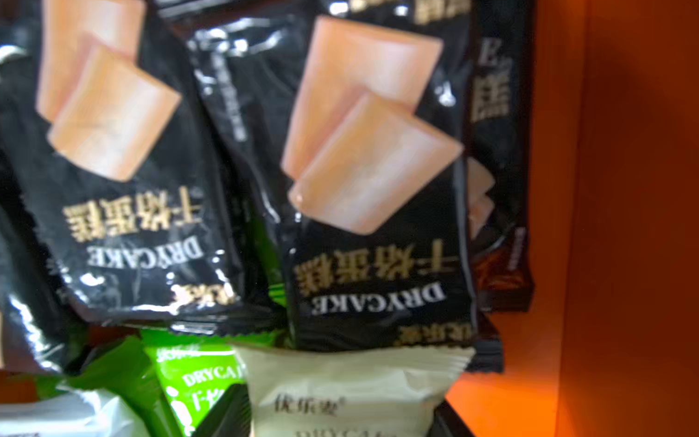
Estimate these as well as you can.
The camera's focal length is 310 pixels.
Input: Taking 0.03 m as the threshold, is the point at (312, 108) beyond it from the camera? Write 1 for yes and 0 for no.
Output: 1
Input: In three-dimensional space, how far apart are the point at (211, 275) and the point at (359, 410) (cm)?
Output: Approximately 4.3 cm.
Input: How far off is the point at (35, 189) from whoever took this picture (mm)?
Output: Approximately 60 mm.
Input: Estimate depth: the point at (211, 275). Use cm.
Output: Approximately 6.5 cm.
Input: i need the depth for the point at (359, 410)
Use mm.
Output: Approximately 68 mm.
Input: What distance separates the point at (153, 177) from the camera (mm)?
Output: Approximately 59 mm.
